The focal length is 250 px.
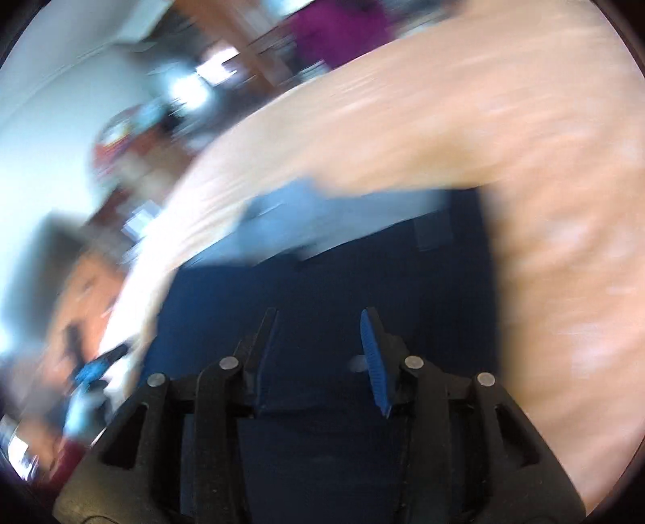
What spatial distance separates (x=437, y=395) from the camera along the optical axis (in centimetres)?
6.0

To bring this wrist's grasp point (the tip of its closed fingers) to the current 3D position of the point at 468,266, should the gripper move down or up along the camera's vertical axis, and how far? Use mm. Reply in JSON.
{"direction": "up", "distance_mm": 32}

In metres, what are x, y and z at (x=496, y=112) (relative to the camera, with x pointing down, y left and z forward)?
(-0.193, -0.235, 0.221)

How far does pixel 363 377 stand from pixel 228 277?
22.8 cm

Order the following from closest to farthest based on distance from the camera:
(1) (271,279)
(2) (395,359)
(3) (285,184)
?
(2) (395,359) < (1) (271,279) < (3) (285,184)

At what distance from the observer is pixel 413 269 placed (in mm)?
173

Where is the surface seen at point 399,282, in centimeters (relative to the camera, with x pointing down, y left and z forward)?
(1.6, -6.0, 17.4)

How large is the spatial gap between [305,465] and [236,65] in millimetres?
2327

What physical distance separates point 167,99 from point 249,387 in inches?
117.85

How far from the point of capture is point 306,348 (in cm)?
18.7

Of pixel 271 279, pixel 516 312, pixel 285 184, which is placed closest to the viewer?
pixel 516 312

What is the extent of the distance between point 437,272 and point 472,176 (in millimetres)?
119

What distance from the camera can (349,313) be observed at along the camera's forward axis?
18.4 centimetres

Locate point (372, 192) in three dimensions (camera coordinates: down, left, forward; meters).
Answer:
(-0.070, -0.059, 0.251)

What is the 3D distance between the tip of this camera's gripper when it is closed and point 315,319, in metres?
0.071

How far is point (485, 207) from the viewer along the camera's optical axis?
0.538ft

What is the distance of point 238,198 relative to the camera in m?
0.470

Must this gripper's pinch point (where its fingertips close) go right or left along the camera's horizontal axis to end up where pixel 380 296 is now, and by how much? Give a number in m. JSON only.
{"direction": "right", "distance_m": 0.046}

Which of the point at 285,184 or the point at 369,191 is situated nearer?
the point at 369,191

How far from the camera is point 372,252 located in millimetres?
204

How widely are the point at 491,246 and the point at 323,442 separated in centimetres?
17.9

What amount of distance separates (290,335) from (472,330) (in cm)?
14.1

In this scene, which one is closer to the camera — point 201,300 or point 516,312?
point 516,312

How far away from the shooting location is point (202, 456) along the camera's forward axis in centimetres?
4.0

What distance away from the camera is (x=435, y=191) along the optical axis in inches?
7.89

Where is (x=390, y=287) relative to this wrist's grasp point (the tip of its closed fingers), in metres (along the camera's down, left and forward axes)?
(-0.016, -0.052, 0.047)
